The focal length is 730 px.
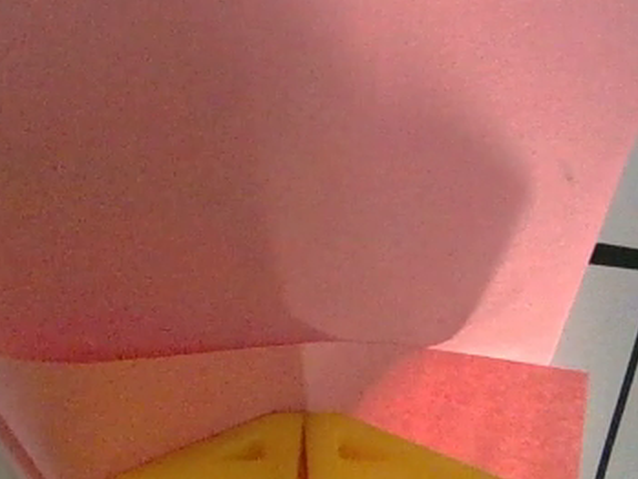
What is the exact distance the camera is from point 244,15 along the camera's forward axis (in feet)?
0.240

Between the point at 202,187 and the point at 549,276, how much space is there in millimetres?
68

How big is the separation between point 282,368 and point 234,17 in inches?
1.66

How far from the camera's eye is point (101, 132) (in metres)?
0.068

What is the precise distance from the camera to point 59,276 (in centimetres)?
6.9

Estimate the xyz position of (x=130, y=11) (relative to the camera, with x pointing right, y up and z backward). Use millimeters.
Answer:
(-18, 21, -66)

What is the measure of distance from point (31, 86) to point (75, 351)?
2.7cm

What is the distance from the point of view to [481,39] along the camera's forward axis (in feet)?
0.315

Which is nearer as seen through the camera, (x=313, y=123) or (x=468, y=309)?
(x=313, y=123)

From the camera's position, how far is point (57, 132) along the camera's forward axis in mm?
65

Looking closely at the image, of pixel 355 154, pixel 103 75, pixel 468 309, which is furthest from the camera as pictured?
pixel 468 309

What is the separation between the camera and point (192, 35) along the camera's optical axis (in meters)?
0.070

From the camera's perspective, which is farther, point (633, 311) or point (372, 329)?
point (633, 311)

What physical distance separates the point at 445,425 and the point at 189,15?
71 mm

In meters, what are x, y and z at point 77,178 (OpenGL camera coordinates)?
(-0.023, 0.006, -0.067)

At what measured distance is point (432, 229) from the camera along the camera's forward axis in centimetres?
10.0

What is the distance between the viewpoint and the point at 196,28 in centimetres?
7.0

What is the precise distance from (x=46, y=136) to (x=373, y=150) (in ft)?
0.132

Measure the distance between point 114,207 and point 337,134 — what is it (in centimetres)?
2.8

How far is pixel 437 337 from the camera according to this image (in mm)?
107

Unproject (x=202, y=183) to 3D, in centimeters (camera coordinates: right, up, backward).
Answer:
(-1.2, 0.6, -7.6)

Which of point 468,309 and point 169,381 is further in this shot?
point 468,309

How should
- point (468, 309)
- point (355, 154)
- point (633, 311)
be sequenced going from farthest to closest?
point (633, 311) → point (468, 309) → point (355, 154)
